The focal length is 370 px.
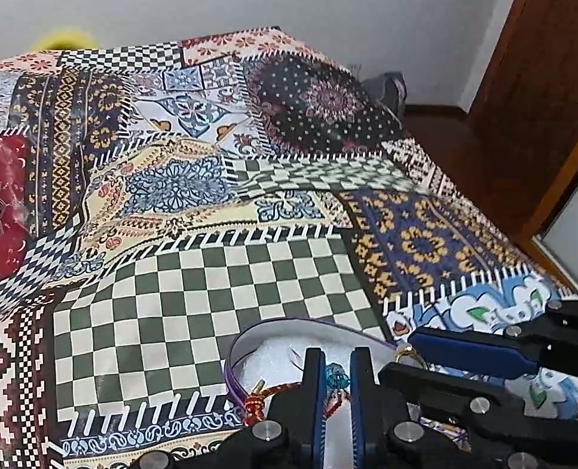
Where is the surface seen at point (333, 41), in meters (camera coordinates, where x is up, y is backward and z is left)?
(0.838, -1.424, -0.166)

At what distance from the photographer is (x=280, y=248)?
250mm

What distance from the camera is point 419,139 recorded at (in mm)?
1774

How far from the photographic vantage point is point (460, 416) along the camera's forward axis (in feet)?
0.33

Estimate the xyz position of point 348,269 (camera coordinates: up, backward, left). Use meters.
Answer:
(-0.024, -0.254, -0.042)

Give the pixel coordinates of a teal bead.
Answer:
(337, 377)

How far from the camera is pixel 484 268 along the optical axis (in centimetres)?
27.2

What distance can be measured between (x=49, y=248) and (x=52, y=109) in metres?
0.21

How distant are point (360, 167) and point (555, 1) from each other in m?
1.74

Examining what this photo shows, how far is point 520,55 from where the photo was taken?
58.39 inches

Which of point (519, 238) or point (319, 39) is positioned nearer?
point (519, 238)

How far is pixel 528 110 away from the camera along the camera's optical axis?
1526 millimetres

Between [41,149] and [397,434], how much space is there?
0.51m

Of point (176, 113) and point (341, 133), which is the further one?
point (341, 133)

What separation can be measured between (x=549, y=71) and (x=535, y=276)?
67.96 inches

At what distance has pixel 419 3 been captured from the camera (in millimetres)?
1394

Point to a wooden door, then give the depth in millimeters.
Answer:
(567, 32), 1182 millimeters

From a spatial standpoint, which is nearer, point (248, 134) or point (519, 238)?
point (248, 134)

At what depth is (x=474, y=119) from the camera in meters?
1.89
